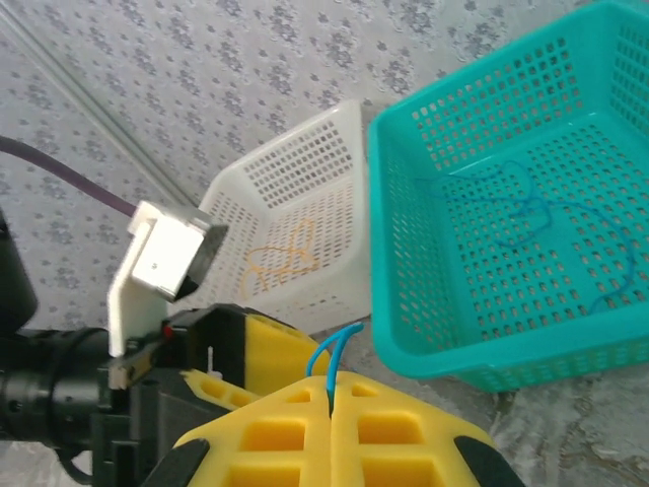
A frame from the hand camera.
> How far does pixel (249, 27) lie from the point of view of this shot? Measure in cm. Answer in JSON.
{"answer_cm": 56.6}
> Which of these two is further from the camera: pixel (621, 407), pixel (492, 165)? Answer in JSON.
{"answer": "pixel (492, 165)"}
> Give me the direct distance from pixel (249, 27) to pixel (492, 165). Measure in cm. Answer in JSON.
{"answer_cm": 39.0}
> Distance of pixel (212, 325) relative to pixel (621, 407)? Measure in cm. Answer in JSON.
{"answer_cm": 25.8}
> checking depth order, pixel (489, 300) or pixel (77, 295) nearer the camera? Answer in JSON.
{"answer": "pixel (489, 300)"}
